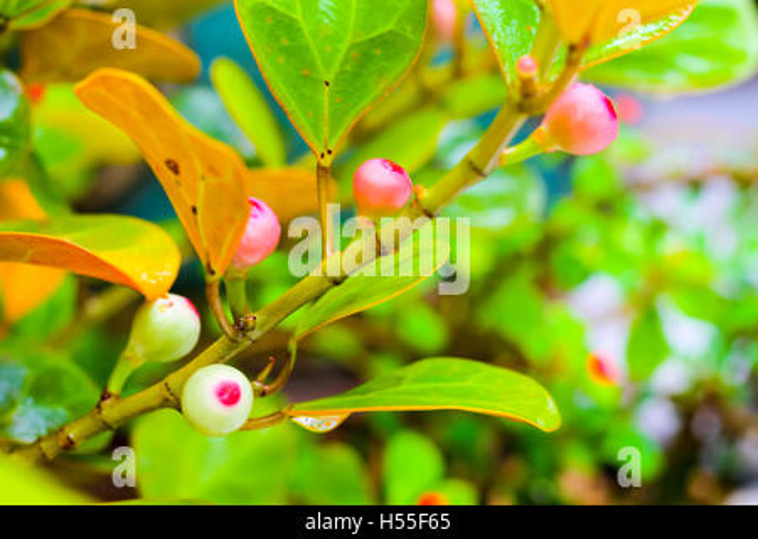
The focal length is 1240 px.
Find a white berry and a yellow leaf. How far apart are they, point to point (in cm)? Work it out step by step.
White berry: pixel (218, 400), depth ≈ 15.6 cm
Yellow leaf: pixel (179, 162), depth ≈ 15.5 cm
Offset across the image ≈ 3.0 cm
Depth offset = 15.6 - 15.5 = 0.1 cm
Total distance = √(offset across the image² + depth offset²) = √(3.0² + 0.1²) = 3.0 cm
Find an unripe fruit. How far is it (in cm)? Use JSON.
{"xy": [580, 122], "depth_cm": 15.1}
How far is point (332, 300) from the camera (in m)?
0.170
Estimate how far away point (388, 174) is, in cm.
15.9
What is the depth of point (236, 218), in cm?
15.6
